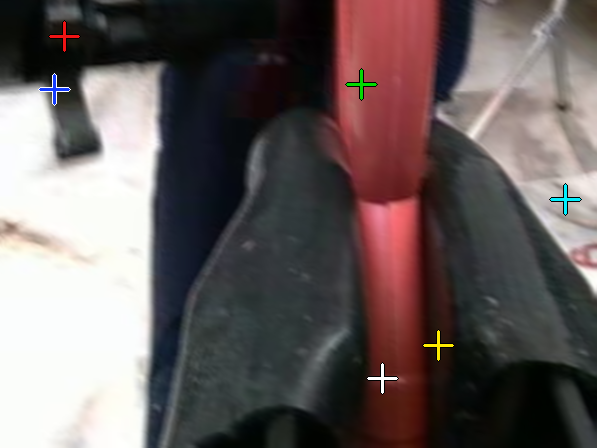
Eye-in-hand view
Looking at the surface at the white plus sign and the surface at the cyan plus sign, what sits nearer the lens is the surface at the white plus sign.
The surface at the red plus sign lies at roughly 0.172 m from the camera.
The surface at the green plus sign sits 0.066 m from the camera.
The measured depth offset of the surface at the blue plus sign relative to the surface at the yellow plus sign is 0.117 m.
